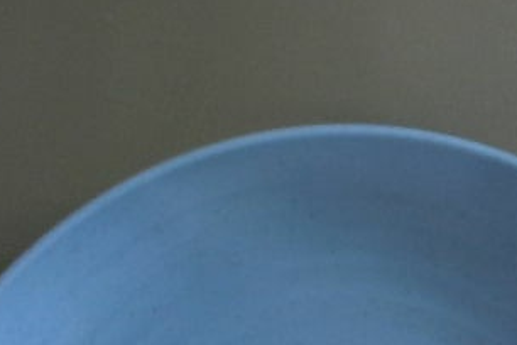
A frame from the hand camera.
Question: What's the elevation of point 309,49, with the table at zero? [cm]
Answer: Around 0.0 cm.

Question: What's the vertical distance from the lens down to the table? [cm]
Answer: Around 24.8 cm.

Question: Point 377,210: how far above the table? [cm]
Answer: Around 2.9 cm.

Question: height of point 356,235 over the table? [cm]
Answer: Around 2.3 cm.

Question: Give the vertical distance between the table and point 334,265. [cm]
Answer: Around 1.8 cm.

